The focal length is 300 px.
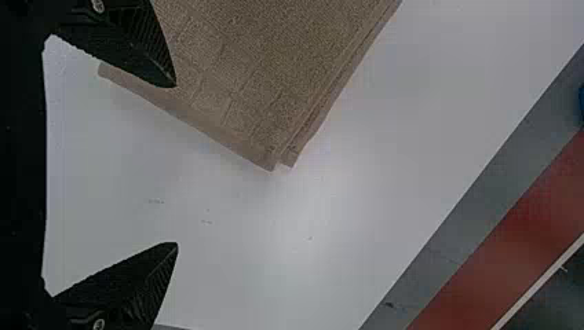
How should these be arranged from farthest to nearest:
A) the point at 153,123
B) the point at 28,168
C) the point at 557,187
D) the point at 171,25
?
the point at 557,187, the point at 153,123, the point at 171,25, the point at 28,168

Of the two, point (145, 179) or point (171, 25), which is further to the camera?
point (145, 179)

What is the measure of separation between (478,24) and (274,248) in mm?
299

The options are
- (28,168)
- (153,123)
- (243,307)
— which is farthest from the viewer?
(243,307)

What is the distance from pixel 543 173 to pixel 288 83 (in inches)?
79.05

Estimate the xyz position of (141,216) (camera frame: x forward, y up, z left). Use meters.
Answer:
(0.264, -0.047, 0.138)

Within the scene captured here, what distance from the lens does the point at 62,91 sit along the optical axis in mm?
211

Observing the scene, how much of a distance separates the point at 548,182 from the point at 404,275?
100.6cm

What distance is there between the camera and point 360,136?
0.965 ft

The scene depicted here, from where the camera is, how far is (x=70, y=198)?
24.2 cm

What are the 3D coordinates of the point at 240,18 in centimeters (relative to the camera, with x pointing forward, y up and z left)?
(21.6, 10.5, 4.1)

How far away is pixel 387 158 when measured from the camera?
31.4 centimetres

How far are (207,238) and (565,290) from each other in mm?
3181

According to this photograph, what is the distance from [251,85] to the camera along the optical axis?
23.5 centimetres

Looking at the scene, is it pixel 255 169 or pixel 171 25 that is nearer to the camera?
pixel 171 25

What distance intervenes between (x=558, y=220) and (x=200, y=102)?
8.133ft

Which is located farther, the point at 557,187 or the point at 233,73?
the point at 557,187

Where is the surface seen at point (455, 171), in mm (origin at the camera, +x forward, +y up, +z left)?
(348, -9, -186)

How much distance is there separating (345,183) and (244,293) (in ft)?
0.545

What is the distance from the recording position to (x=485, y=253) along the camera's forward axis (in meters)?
1.827

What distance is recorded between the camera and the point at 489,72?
0.306 m

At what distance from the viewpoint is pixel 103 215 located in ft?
0.835

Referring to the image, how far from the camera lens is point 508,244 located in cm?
185.8
